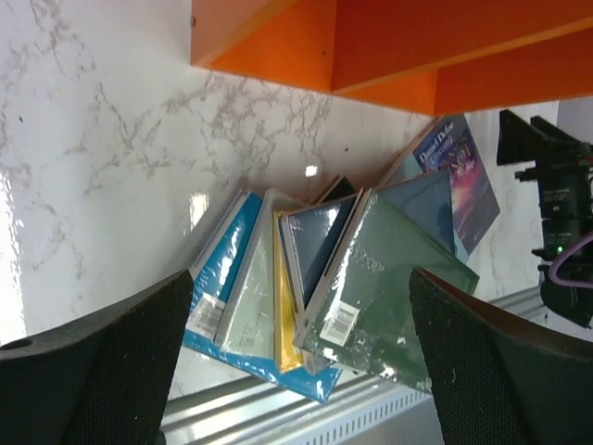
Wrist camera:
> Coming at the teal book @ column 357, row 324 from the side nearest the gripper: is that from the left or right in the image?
Left.
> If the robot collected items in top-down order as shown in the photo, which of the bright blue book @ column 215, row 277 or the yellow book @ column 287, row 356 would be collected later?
The yellow book.
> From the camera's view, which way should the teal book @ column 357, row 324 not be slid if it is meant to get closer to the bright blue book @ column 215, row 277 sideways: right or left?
Right.
